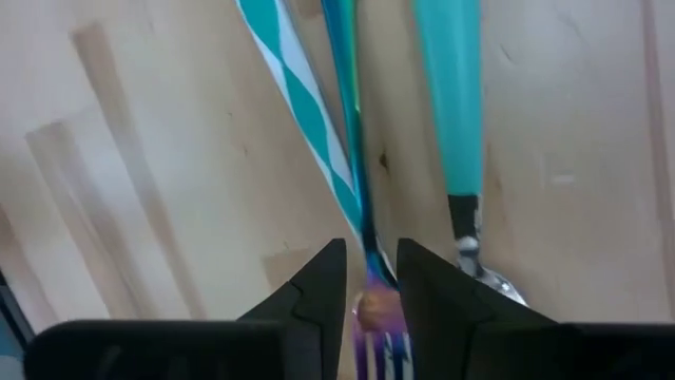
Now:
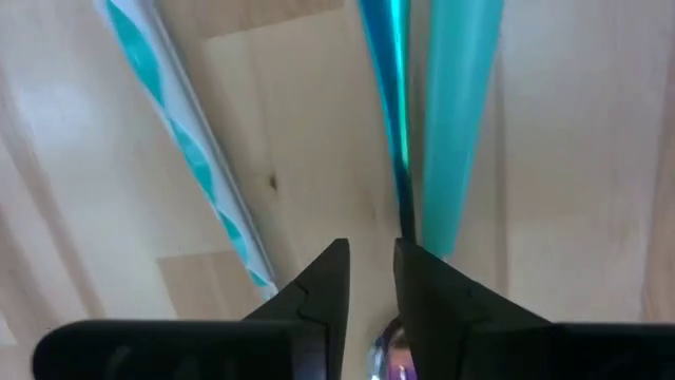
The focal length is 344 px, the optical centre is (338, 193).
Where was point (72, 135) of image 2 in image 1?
[181, 136]
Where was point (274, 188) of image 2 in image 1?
[384, 166]
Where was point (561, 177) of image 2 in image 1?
out of view
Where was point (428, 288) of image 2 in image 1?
on the gripper
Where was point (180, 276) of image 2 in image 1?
[286, 273]
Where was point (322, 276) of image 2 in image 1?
on the gripper
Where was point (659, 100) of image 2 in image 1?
out of view
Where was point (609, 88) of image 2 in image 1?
out of view
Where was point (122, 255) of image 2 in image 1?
[227, 255]
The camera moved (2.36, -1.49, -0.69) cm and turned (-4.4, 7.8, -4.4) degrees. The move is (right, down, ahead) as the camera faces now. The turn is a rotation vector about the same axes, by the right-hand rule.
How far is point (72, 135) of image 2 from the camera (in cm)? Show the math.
In image 1: (181, 136)
Lens distortion: small
Without the rotation = (181, 136) rotated by (4.4, -7.8, 4.4) degrees = (123, 88)
Parallax in x = 123 - 72 = 51 px
Pixels from centre = 123 - 338 = -215 px
Depth = (focal length * move right - pixels from centre * move ahead) / parallax = (344 * 2.36 - (-215) * (-0.69)) / 51 = (811.84 - 148.35) / 51 = 663.49 / 51 = 13.0 cm
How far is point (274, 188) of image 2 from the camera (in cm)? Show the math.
In image 1: (384, 166)
Lens distortion: small
Without the rotation = (384, 166) rotated by (4.4, -7.8, 4.4) degrees = (340, 141)
Parallax in x = 340 - 274 = 66 px
Pixels from centre = 340 - 338 = 2 px
Depth = (focal length * move right - pixels from centre * move ahead) / parallax = (344 * 2.36 - 2 * (-0.69)) / 66 = (811.84 - (-1.38)) / 66 = 813.22 / 66 = 12.3 cm
